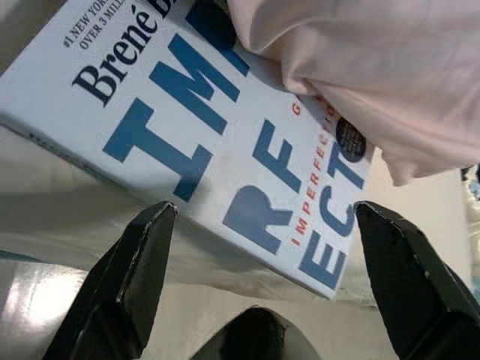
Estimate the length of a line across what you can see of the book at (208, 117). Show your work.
True size ≈ 18.9 cm
Endpoints: (42, 29), (357, 196)
Apparent size = √((357 − 42)² + (196 − 29)²) = 357 px
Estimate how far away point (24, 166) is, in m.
0.116
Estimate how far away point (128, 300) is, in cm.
6.9
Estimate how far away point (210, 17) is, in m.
0.146
